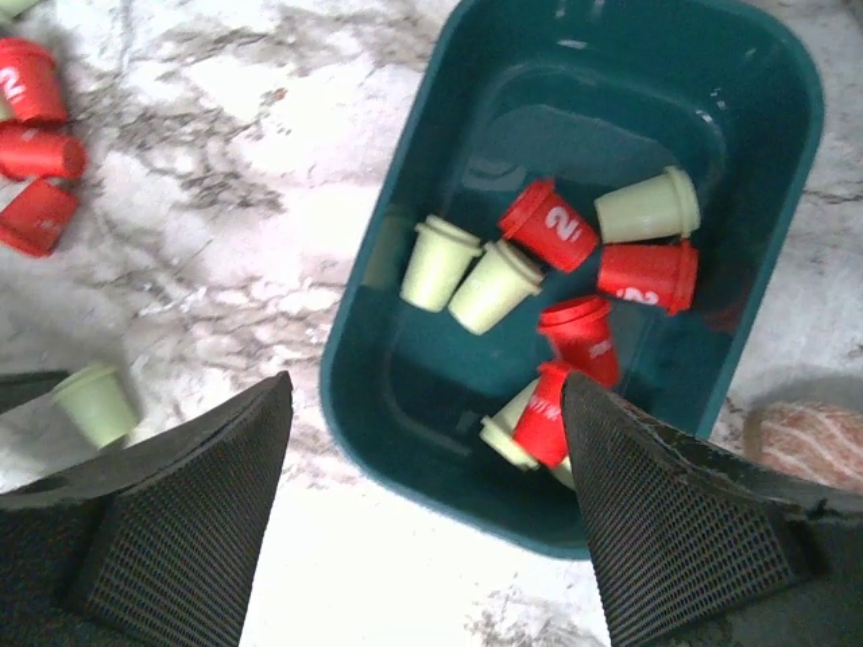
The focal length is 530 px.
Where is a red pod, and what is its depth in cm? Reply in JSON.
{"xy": [537, 221], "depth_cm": 25.6}
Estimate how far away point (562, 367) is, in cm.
23.4
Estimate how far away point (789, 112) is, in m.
0.22
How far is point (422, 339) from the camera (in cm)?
29.3
